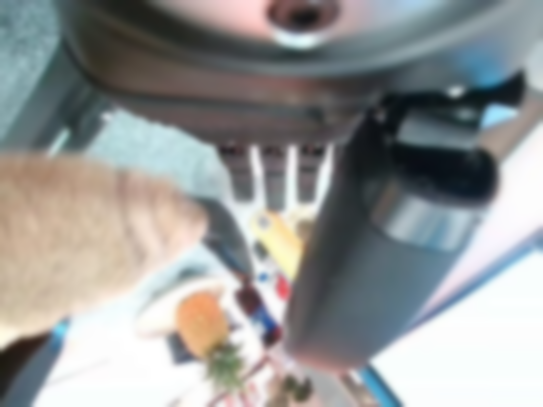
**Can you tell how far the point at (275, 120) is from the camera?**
It's roughly 0.063 m from the lens.

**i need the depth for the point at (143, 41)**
Close to 0.045 m.

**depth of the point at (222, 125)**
0.068 m.

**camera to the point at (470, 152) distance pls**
Roughly 0.054 m.

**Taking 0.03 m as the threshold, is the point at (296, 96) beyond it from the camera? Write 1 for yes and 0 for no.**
1

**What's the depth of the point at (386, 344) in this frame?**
Around 0.083 m.

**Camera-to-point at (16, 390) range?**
It's about 0.129 m away.

